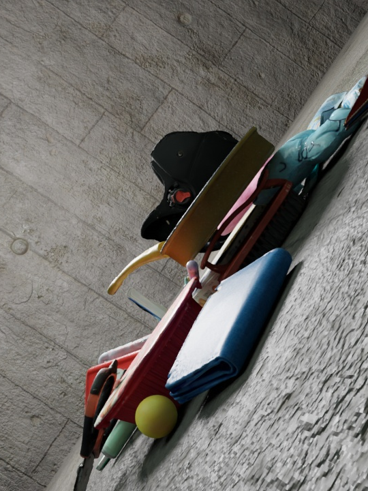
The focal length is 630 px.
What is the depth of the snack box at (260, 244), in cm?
88.8
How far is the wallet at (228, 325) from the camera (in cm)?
54.8
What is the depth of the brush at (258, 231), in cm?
73.5
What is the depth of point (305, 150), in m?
0.765
